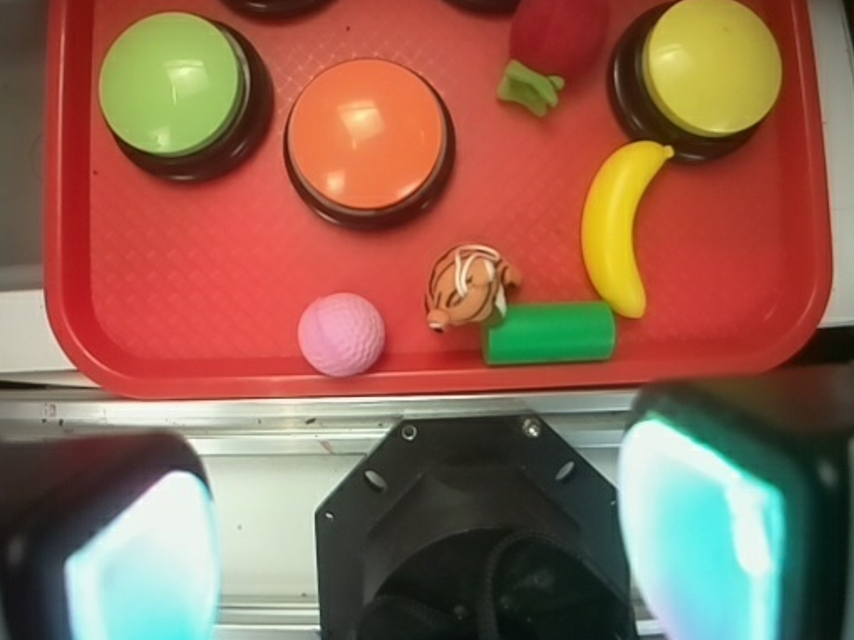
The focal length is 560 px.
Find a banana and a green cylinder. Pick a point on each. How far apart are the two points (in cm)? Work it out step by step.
Banana: at (617, 221), depth ≈ 27.0 cm
Green cylinder: at (550, 330), depth ≈ 26.5 cm
Difference across the image ≈ 6.3 cm
Depth difference = 27.0 - 26.5 = 0.5 cm
Distance = √(difference across the image² + depth difference²) = √(6.3² + 0.5²) = 6.3 cm
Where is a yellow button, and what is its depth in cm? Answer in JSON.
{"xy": [710, 66], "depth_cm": 25.6}
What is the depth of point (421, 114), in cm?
26.2
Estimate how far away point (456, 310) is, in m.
0.243
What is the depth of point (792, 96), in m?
0.282
